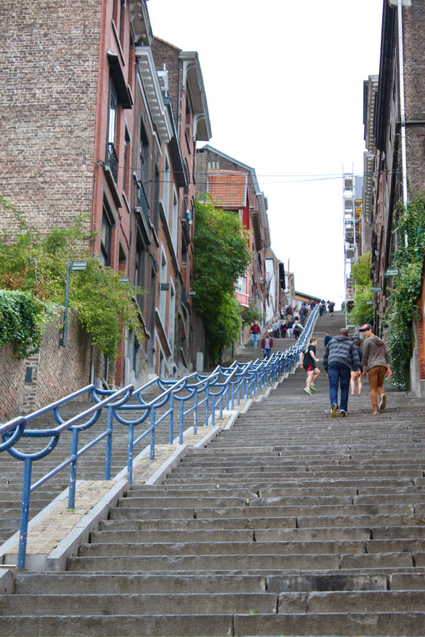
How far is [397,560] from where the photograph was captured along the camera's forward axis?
5.51m

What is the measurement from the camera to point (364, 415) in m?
14.3

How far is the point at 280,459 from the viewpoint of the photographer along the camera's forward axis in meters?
9.41

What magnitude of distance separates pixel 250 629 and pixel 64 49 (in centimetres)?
1960

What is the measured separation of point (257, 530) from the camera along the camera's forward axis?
627 cm

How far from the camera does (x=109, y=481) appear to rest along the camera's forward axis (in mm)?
7879

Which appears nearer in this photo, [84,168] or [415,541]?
[415,541]

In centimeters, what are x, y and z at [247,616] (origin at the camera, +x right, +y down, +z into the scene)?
(20, 168, 453)

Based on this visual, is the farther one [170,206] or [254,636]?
[170,206]

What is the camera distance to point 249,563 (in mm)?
5605

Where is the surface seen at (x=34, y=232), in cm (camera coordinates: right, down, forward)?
(-451, -217, 2034)

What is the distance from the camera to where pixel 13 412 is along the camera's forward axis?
574 inches

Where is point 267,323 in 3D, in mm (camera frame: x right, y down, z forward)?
(4592, 444, 67312)

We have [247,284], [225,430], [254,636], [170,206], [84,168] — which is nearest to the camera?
[254,636]

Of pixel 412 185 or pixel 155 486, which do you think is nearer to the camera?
pixel 155 486

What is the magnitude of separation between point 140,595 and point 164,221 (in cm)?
2573

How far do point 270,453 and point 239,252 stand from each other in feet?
83.6

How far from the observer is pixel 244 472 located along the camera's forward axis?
28.9 feet

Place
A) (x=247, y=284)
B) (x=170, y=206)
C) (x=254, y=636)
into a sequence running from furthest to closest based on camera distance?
(x=247, y=284) → (x=170, y=206) → (x=254, y=636)

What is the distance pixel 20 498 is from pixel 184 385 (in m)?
4.34

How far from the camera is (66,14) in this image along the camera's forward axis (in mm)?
21609

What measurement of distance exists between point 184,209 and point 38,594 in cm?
3015

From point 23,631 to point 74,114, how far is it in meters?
18.0
